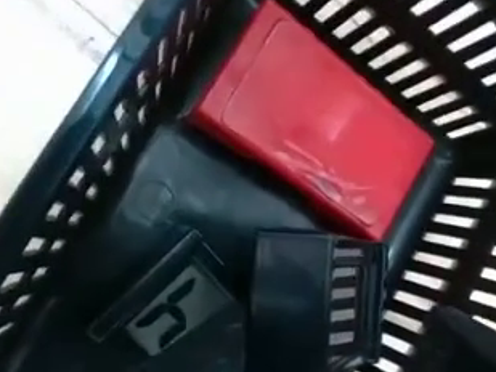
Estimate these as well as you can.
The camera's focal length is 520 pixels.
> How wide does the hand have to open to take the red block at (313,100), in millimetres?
Just about 35mm.
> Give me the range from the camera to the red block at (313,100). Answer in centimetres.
About 13.5cm.
